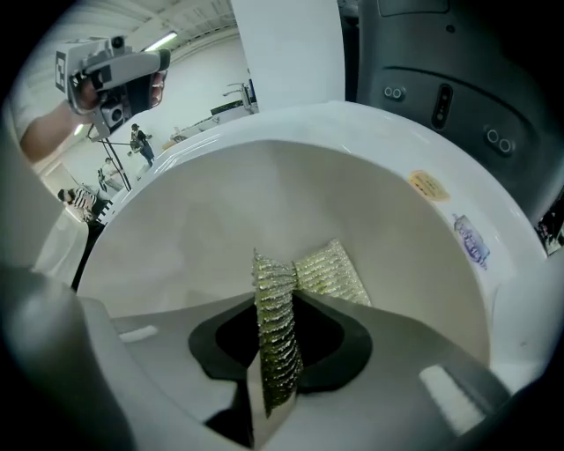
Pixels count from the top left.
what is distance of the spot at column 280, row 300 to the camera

9.1 cm

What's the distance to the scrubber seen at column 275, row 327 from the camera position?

8.2 cm

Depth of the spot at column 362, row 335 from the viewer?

4.6 cm

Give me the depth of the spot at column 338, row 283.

10.5 cm

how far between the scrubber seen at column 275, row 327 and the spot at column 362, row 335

6.0 cm

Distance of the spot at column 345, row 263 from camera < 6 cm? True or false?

False

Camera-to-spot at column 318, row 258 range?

11.3 cm

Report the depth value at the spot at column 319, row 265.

11.1 cm

